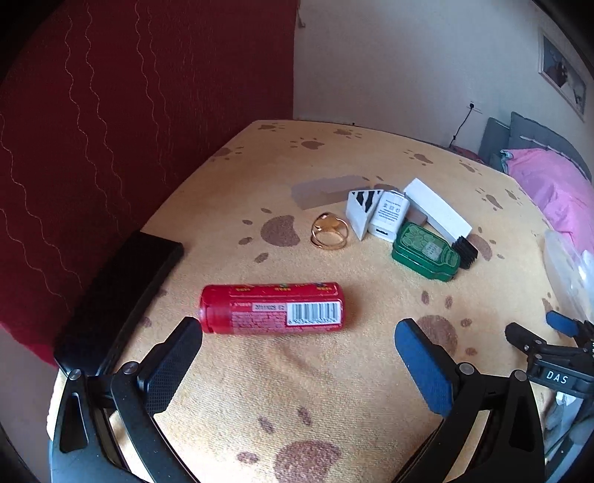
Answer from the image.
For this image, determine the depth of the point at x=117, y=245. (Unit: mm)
186 mm

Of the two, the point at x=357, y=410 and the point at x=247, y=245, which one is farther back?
The point at x=247, y=245

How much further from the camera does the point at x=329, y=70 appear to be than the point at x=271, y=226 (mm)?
952 mm

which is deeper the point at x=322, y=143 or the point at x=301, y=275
The point at x=322, y=143

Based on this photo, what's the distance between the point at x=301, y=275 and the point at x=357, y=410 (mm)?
108 mm

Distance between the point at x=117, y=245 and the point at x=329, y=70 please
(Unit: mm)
1612 mm

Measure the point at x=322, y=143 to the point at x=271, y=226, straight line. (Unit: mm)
245 mm

